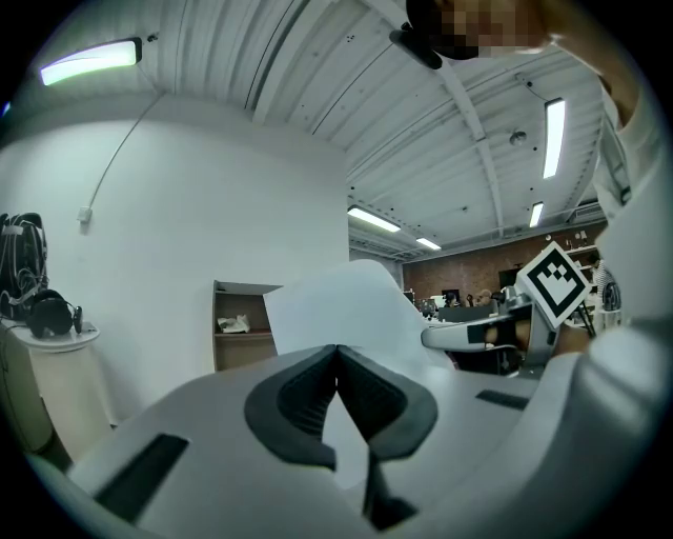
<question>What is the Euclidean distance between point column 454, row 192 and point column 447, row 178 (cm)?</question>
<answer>43.4</answer>
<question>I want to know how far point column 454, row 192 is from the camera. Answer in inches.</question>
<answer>85.5</answer>
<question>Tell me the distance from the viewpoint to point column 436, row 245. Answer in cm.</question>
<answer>387.5</answer>
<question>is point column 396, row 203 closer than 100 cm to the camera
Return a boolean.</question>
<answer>False</answer>
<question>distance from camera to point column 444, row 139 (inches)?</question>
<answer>51.1</answer>
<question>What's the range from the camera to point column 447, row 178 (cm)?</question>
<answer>190.8</answer>
